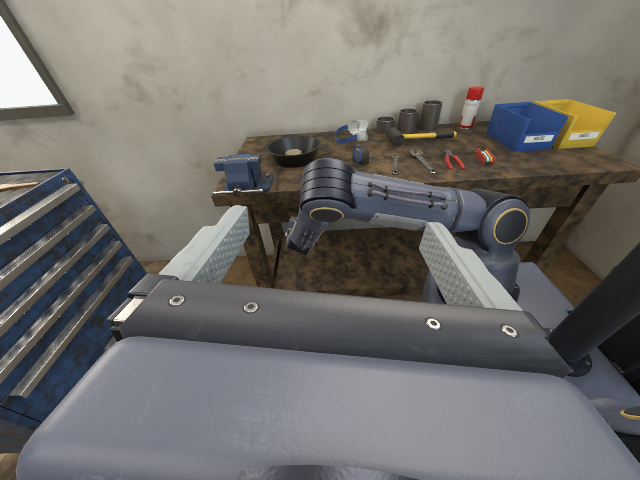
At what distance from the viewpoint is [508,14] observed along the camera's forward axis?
1075 mm

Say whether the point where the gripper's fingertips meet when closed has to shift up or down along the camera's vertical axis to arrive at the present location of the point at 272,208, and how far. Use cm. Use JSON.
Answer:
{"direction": "up", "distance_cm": 11.7}

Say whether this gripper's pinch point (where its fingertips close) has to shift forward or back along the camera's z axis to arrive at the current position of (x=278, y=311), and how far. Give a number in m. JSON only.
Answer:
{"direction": "back", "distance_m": 0.093}

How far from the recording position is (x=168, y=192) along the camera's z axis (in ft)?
5.257

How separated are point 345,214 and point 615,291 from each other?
390 mm

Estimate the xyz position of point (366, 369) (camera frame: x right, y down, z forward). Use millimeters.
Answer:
(10, 29, 57)

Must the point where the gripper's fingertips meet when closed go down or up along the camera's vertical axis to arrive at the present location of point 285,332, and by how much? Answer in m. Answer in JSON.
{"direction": "down", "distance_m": 0.031}

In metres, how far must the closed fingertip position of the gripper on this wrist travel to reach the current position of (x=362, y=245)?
1.464

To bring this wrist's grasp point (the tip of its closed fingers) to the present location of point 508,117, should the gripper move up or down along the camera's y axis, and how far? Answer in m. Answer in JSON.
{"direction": "up", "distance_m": 0.494}

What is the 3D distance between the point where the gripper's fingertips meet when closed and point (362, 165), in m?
0.916

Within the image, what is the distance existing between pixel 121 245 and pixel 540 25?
2.060 meters

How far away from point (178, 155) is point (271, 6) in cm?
86.9

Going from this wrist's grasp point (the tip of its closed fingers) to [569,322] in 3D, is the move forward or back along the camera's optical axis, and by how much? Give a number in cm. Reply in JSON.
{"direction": "forward", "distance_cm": 26.0}

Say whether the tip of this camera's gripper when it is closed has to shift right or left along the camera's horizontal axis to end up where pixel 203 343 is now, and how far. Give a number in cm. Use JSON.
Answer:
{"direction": "left", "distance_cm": 3.8}

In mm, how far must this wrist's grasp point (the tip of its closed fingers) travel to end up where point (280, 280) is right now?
1303

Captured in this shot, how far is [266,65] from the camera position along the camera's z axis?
1181 millimetres

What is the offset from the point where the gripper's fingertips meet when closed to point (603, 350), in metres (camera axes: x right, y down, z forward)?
(0.514, 0.212, 0.309)

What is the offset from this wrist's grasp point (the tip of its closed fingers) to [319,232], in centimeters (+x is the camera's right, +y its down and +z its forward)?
(-1.1, -0.9, 41.7)

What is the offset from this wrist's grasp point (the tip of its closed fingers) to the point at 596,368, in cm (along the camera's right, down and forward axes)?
(47.7, 23.4, 28.6)

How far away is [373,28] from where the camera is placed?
1.100 meters
